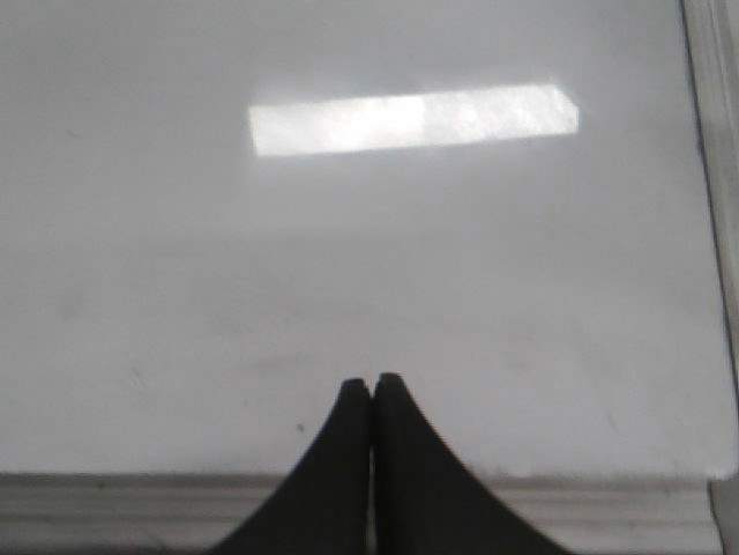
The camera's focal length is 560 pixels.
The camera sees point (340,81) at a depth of 18 centimetres.
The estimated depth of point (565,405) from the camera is 16 centimetres.
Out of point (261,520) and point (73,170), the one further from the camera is point (73,170).
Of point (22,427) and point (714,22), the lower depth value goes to point (22,427).
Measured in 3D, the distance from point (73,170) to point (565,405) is 16 centimetres.
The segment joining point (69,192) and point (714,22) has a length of 21 centimetres.
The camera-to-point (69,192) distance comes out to 18 centimetres.
